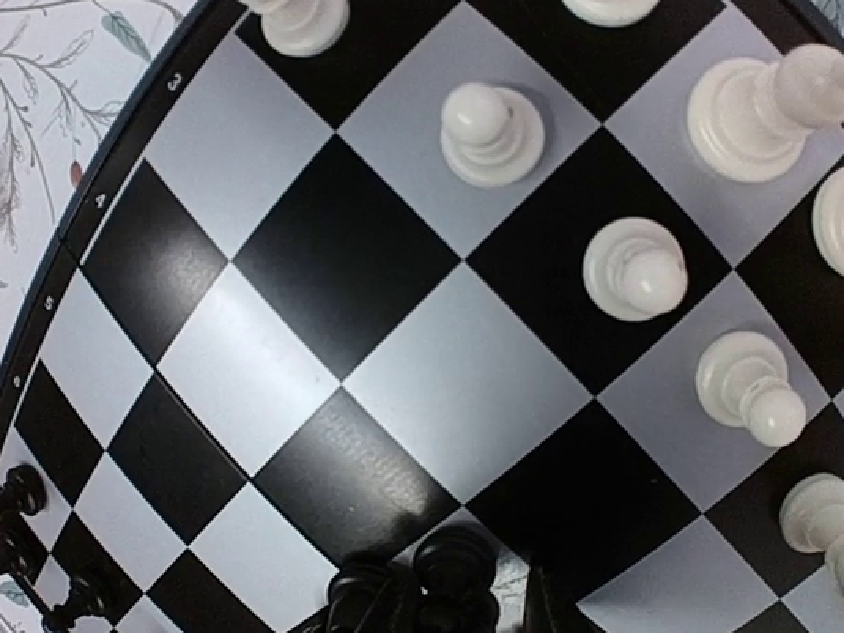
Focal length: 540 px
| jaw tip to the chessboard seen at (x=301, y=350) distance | 57 mm. |
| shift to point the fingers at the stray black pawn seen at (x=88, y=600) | 110 mm left and 35 mm down. |
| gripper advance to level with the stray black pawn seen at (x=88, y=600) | 8 mm. |
